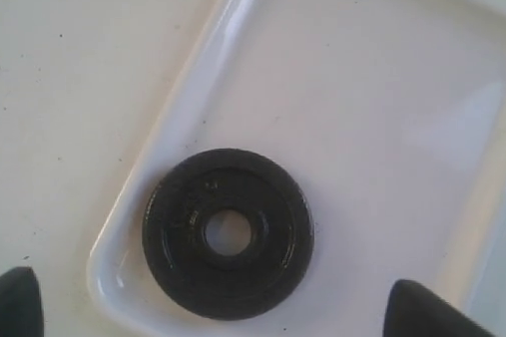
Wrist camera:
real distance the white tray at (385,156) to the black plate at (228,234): 0.103 metres.
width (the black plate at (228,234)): 0.089 metres.
